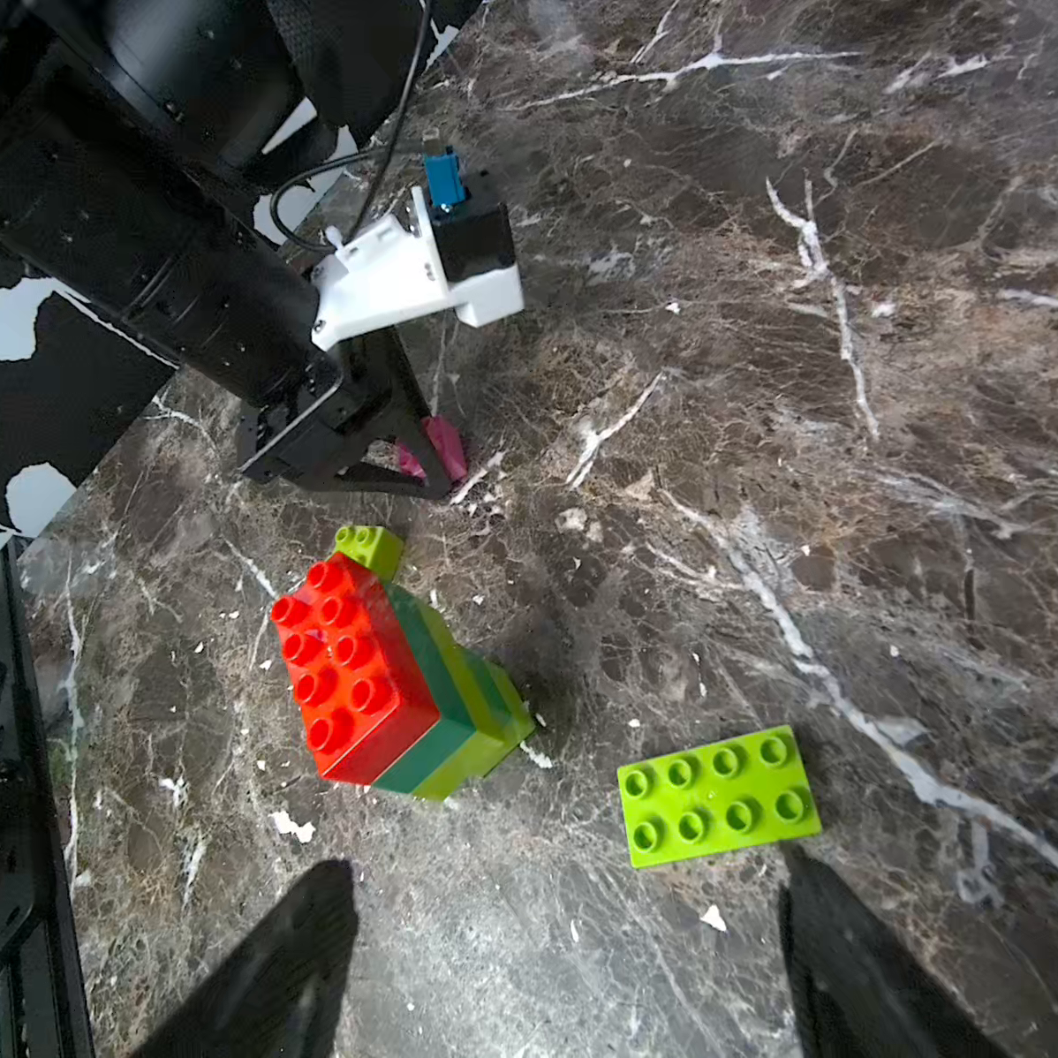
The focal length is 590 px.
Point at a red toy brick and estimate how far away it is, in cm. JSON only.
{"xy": [399, 697], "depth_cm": 16.9}
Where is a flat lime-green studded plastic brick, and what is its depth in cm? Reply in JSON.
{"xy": [720, 794], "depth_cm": 20.1}
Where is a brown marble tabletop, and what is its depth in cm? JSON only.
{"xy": [1007, 458], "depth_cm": 21.3}
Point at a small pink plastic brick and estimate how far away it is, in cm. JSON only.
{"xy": [446, 438], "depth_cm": 33.2}
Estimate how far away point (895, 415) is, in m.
0.238
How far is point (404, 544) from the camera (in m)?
0.333
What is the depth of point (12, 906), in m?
0.344
